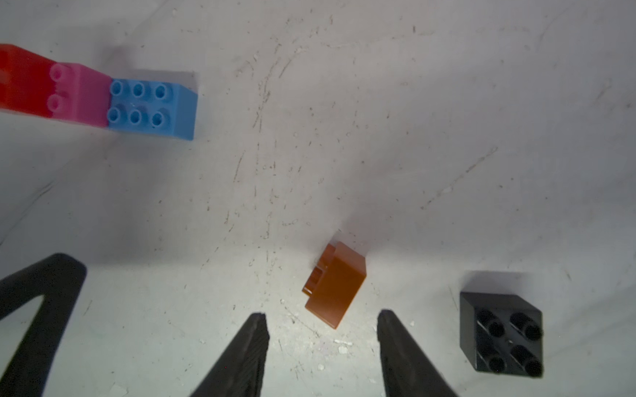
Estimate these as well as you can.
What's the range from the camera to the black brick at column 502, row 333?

12.5 centimeters

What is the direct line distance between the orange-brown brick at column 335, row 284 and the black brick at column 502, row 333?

8.6 centimeters

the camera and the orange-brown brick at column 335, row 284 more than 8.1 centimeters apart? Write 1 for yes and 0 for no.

1

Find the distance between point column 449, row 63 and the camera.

14.4 centimeters

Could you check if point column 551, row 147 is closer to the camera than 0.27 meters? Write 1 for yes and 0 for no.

1

